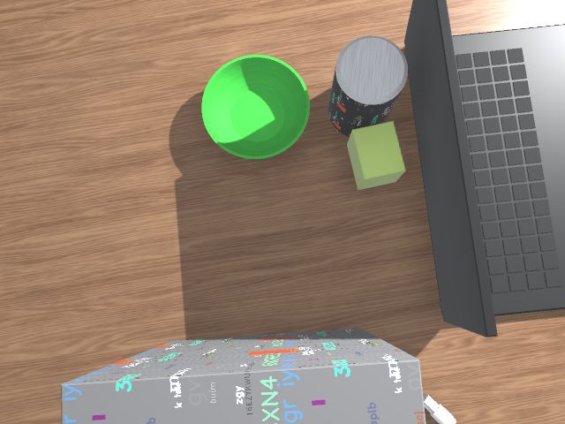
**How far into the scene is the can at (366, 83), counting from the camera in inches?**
About 19.9 inches

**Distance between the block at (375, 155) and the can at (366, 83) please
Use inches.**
About 3.2 inches

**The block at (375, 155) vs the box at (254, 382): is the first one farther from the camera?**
Yep

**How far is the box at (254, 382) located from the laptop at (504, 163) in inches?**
About 16.3 inches

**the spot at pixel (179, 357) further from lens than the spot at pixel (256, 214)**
Nope

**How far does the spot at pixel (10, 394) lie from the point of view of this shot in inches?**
About 23.3 inches

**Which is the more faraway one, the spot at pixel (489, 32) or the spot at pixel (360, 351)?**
The spot at pixel (489, 32)

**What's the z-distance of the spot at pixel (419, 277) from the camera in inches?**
About 23.7 inches

